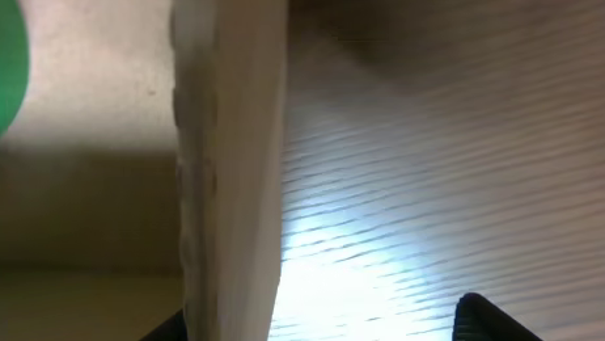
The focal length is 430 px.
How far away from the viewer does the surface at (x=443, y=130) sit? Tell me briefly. Roughly 15.6 centimetres from the viewpoint.
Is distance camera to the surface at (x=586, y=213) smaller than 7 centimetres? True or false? False
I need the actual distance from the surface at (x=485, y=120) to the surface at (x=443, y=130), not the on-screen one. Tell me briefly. 1.6 centimetres
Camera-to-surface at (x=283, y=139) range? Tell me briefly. The surface at (x=283, y=139) sits about 15.9 centimetres away.
